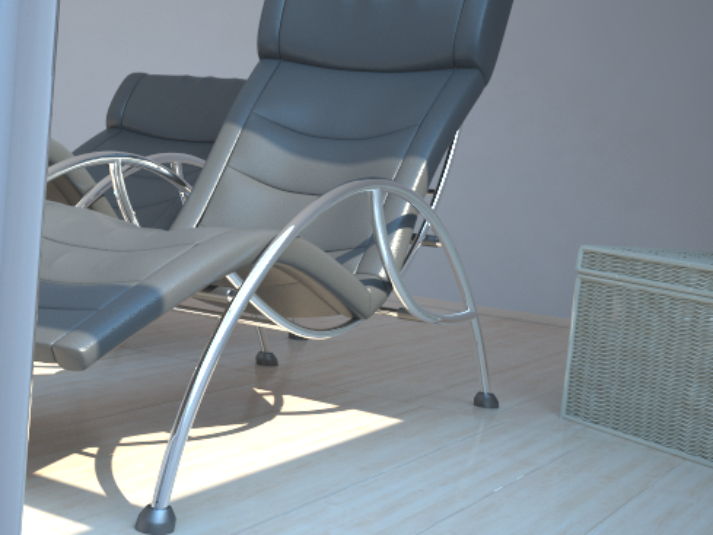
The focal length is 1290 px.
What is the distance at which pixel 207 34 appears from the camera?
268 inches

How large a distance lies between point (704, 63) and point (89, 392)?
335 cm

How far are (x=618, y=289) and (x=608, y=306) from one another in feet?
0.20

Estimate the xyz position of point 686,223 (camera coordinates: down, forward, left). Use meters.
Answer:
(-0.19, 5.77, -1.42)

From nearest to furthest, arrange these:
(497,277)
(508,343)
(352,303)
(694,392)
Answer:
(352,303) < (694,392) < (508,343) < (497,277)

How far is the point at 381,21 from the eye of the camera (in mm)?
3740

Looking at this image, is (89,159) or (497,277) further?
(497,277)

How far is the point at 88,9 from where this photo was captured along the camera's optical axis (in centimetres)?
715

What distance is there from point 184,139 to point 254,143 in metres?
1.09

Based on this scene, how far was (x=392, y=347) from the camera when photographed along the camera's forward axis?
4.89 metres

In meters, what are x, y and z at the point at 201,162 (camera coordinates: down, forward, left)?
(-0.34, 4.11, 0.49)

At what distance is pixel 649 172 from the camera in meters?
5.83

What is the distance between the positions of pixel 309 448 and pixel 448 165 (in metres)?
0.91

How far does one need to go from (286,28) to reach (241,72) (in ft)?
9.58

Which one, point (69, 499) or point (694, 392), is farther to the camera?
point (694, 392)

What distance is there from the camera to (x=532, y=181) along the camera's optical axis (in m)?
6.06

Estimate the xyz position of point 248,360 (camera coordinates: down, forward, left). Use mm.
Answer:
(310, 4290, 359)

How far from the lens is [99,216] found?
2.99 metres

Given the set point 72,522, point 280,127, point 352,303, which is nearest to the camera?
point 72,522

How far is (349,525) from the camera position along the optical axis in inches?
100

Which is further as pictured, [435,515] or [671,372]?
[671,372]

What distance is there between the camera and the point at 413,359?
467cm

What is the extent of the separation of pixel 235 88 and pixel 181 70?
229cm
